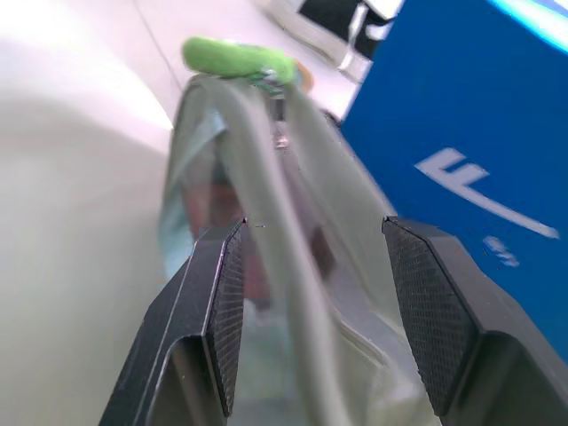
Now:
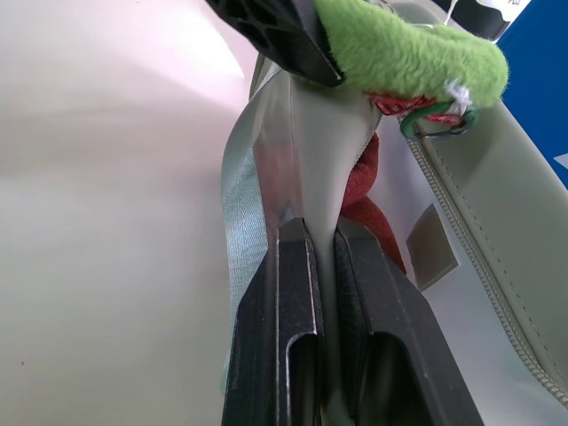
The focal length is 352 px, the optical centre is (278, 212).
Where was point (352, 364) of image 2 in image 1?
on the gripper
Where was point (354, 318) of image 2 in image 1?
on the gripper
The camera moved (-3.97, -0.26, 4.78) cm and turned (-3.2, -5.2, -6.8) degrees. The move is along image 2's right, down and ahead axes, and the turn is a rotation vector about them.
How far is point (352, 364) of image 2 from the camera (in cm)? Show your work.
In image 1: it moves with the camera, so can't triangulate
Depth by eye ≈ 6.2 cm
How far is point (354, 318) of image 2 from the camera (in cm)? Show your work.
In image 1: it moves with the camera, so can't triangulate
Depth by eye ≈ 6.1 cm
